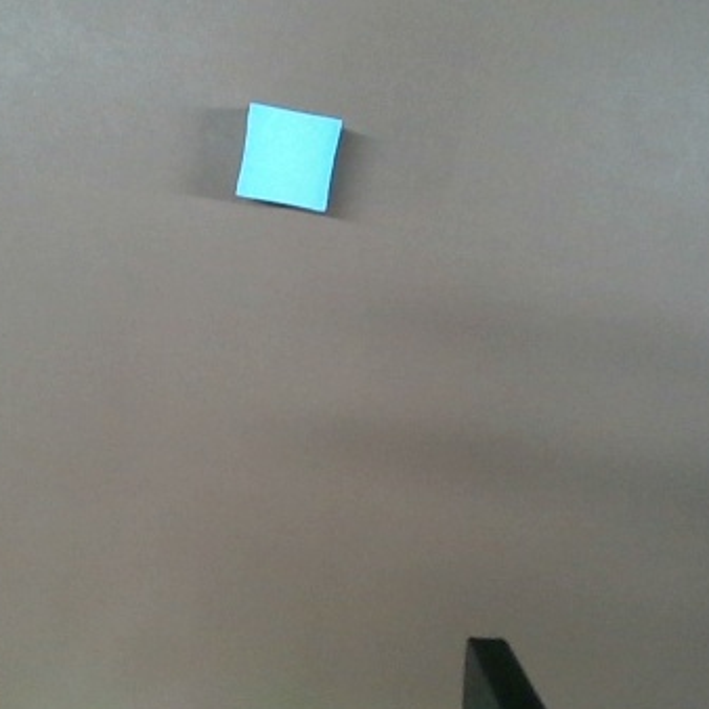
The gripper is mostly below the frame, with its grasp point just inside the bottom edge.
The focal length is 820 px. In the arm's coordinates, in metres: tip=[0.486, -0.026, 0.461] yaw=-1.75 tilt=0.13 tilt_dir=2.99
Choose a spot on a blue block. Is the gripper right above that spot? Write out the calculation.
Blue block: pixel (292, 145)
Where the gripper would land: (261, 323)
Error right in the image ≈ 0.024 m
Error up in the image ≈ 0.125 m
Image right, in the arm's axes = (cos(yaw), sin(yaw)) = (cos(-1.75), sin(-1.75)) = (-0.178, -0.984)
Image up, in the arm's axes = (-sin(yaw), cos(yaw)) = (0.984, -0.178)
Move = error right · image right + error up · image up = 0.024 · (-0.178, -0.984) + 0.125 · (0.984, -0.178) = (0.119, -0.046) m
New position = tip + move = (0.486, -0.026) + (0.119, -0.046) = (0.605, -0.072) m
Distance to move = √(0.119² + (-0.046)²) = 0.128 m
Lined up (within 0.02 m)? 0.128 ≥ 0.02, so no
